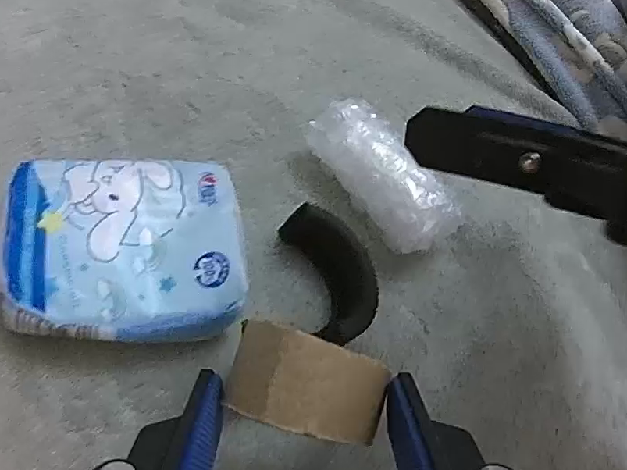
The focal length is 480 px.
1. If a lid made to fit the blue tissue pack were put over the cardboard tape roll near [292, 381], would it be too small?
no
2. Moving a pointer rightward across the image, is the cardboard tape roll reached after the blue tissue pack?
yes
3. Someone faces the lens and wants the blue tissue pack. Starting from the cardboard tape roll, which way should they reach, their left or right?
right
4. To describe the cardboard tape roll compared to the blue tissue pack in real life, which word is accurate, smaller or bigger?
smaller
